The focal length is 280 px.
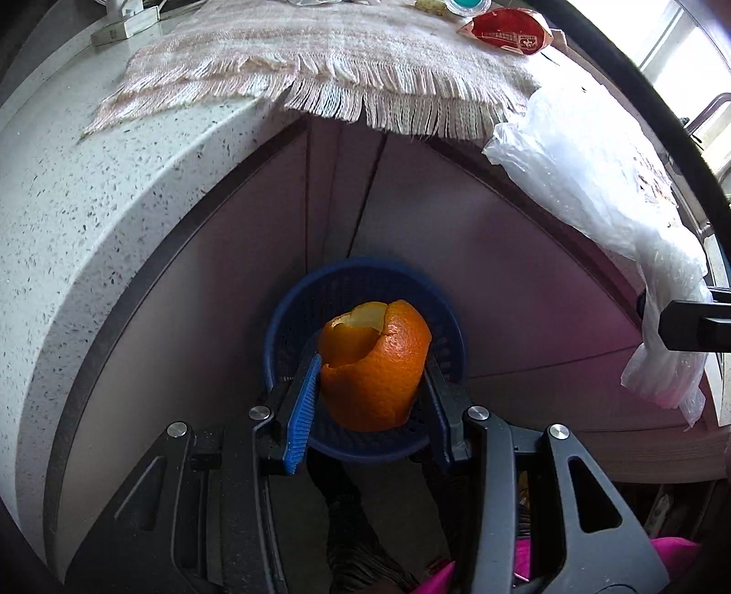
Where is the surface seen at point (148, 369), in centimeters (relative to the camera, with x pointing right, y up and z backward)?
(-16.2, -5.9, -15.8)

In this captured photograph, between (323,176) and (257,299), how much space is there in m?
0.159

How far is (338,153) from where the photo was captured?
10.76 inches

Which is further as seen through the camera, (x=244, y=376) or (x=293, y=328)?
(x=244, y=376)

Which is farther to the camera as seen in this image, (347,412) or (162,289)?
(162,289)

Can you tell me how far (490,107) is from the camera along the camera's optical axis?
0.437 feet

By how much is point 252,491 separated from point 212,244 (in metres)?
0.168

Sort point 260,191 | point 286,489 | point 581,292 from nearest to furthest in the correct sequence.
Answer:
point 260,191 < point 581,292 < point 286,489

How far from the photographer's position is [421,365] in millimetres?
102

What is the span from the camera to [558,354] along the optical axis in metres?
0.331

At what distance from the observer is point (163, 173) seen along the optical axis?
0.081m

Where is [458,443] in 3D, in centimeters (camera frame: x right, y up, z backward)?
(2.6, -4.3, -6.8)

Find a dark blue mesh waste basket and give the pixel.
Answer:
(283, 320)

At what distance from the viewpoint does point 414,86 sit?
0.426ft

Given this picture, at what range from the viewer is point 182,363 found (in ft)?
0.684

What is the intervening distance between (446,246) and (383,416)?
245 mm

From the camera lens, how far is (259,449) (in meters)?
0.063

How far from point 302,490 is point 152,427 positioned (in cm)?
66.5

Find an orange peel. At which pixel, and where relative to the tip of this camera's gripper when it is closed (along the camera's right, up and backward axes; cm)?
[376,365], offset (0.4, 0.9, 3.6)
